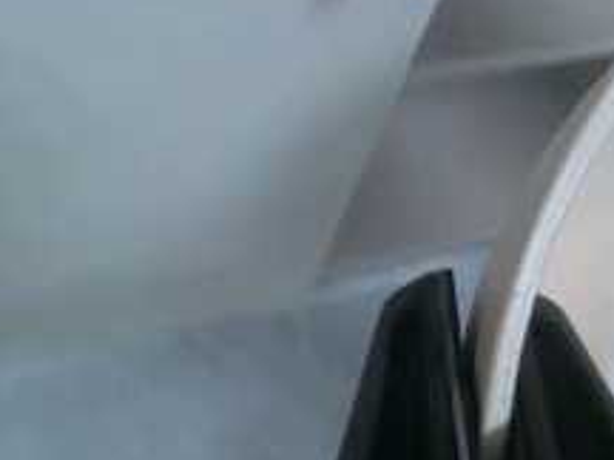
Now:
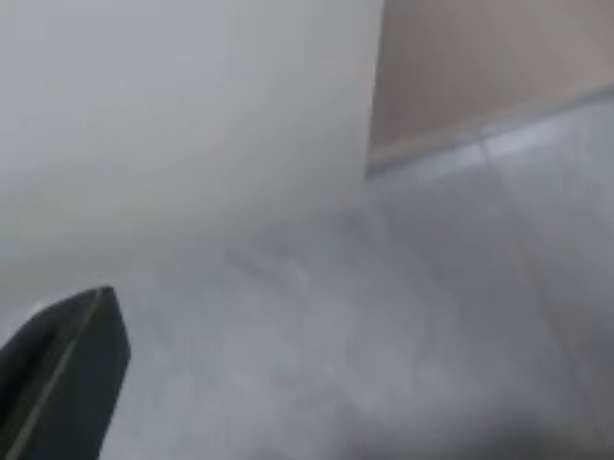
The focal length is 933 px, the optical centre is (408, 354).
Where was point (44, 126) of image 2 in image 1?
[126, 226]
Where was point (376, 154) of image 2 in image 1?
[325, 269]
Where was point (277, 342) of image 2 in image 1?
[217, 413]
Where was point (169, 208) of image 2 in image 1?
[170, 294]
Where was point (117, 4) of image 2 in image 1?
[212, 157]
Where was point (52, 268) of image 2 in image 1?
[68, 332]
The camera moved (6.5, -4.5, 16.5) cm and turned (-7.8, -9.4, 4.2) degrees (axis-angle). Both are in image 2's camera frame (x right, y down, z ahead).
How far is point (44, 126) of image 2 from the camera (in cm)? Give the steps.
Match in image 1: (126, 226)
Lens distortion: small
Corrected for the turn = (126, 226) rotated by (7.8, 9.4, -4.2) degrees = (268, 116)
Shift in x = 268 − 44 = 224 px
Pixels from centre = 268 − 408 = -140 px
Depth = (focal length × move right − pixels from centre × move ahead) / shift = (933 × 6.5 − (-140) × 16.5) / 224 = (6064.5 − (-2310)) / 224 = 8374.5 / 224 = 37.4 cm
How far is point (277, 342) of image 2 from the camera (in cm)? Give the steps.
Match in image 1: (217, 413)
Lens distortion: small
Corrected for the turn = (217, 413) rotated by (7.8, 9.4, -4.2) degrees = (373, 294)
Shift in x = 373 − 277 = 96 px
Pixels from centre = 373 − 408 = -35 px
Depth = (focal length × move right − pixels from centre × move ahead) / shift = (933 × 6.5 − (-35) × 16.5) / 96 = (6064.5 − (-577.5)) / 96 = 6642 / 96 = 69.2 cm
